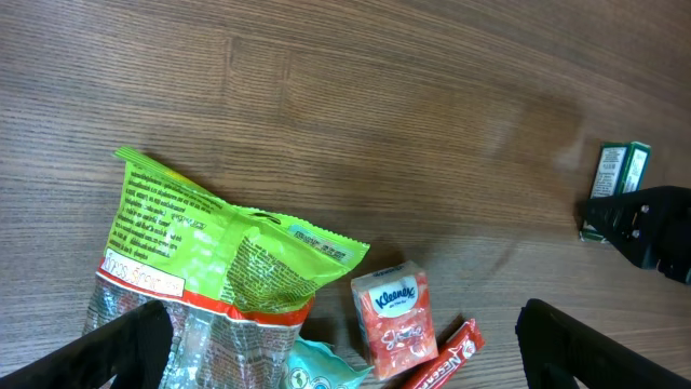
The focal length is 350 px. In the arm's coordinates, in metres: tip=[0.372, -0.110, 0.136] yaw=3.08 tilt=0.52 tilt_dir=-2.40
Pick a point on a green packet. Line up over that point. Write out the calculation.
Green packet: pixel (235, 263)
Where the gripper would land: (273, 238)
Gap right in the picture ≈ -0.021 m
Gap up in the picture ≈ -0.011 m
Picture right, in the arm's axes = (cos(yaw), sin(yaw)) = (cos(3.08), sin(3.08)) = (-0.998, 0.062)
Picture up, in the arm's axes = (-sin(yaw), cos(yaw)) = (-0.062, -0.998)
Move = gap right × picture right + gap up × picture up = -0.021 × (-0.998, 0.062) + (-0.011) × (-0.062, -0.998) = (0.022, 0.010) m
Target = tip + move = (0.372, -0.110) + (0.022, 0.010) = (0.394, -0.100) m
Distance to move = √(0.022² + 0.010²) = 0.024 m
Lined up already (within 0.02 m)? 0.024 ≥ 0.02, so no
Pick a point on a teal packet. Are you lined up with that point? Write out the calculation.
Teal packet: pixel (317, 371)
Where the gripper would land: (273, 238)
Gap right in the picture ≈ 0.031 m
Gap up in the picture ≈ -0.095 m
Picture right, in the arm's axes = (cos(yaw), sin(yaw)) = (cos(3.08), sin(3.08)) = (-0.998, 0.062)
Picture up, in the arm's axes = (-sin(yaw), cos(yaw)) = (-0.062, -0.998)
Move = gap right × picture right + gap up × picture up = 0.031 × (-0.998, 0.062) + (-0.095) × (-0.062, -0.998) = (-0.025, 0.097) m
Target = tip + move = (0.372, -0.110) + (-0.025, 0.097) = (0.347, -0.013) m
Distance to move = √((-0.025)² + 0.097²) = 0.100 m
Lined up (within 0.02 m)? 0.100 ≥ 0.02, so no
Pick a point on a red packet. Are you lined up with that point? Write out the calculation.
Red packet: pixel (390, 291)
Where the gripper would land: (273, 238)
Gap right in the picture ≈ 0.082 m
Gap up in the picture ≈ -0.046 m
Picture right, in the arm's axes = (cos(yaw), sin(yaw)) = (cos(3.08), sin(3.08)) = (-0.998, 0.062)
Picture up, in the arm's axes = (-sin(yaw), cos(yaw)) = (-0.062, -0.998)
Move = gap right × picture right + gap up × picture up = 0.082 × (-0.998, 0.062) + (-0.046) × (-0.062, -0.998) = (-0.079, 0.051) m
Target = tip + move = (0.372, -0.110) + (-0.079, 0.051) = (0.293, -0.059) m
Distance to move = √((-0.079)² + 0.051²) = 0.094 m
Lined up (within 0.02 m)? 0.094 ≥ 0.02, so no
